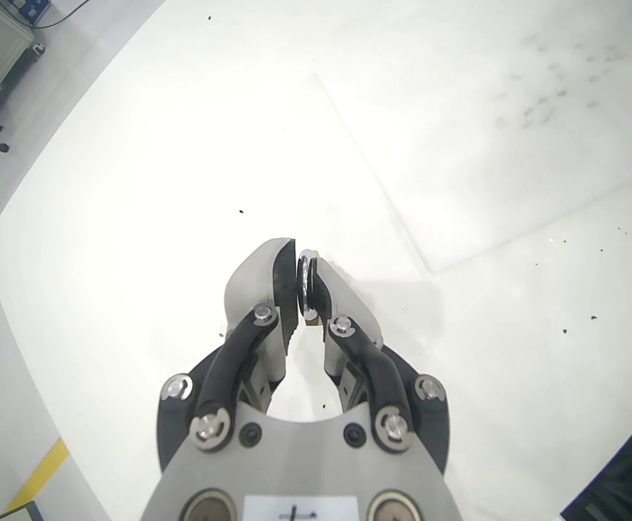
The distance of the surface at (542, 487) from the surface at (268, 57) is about 40.0 cm.
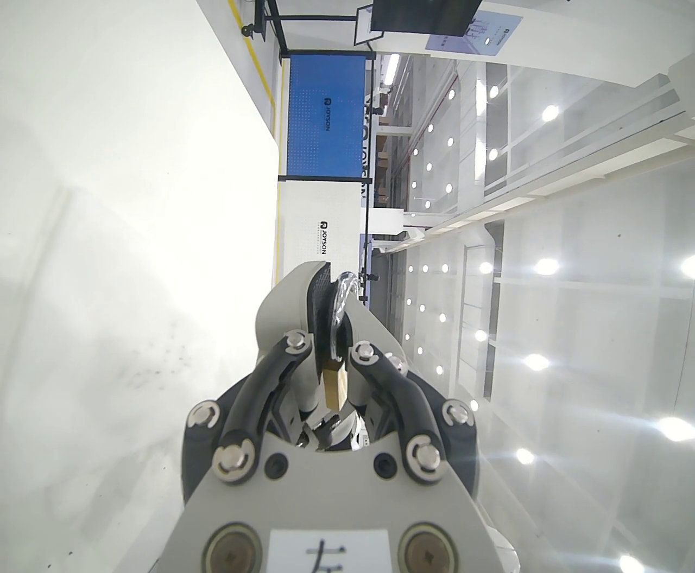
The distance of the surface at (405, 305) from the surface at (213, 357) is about 1086.7 cm.
